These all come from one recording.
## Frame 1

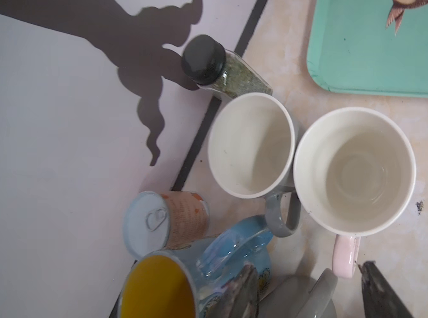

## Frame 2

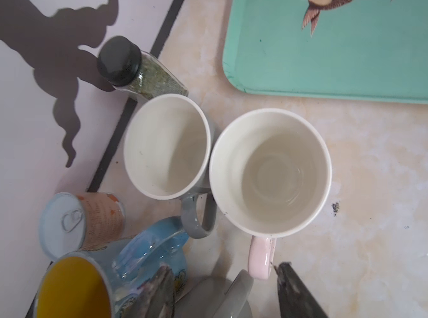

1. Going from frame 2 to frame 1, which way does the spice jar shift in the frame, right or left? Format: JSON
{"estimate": "right"}
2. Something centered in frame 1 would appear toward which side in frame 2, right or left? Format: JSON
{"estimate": "left"}
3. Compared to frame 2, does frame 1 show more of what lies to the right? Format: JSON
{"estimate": "no"}
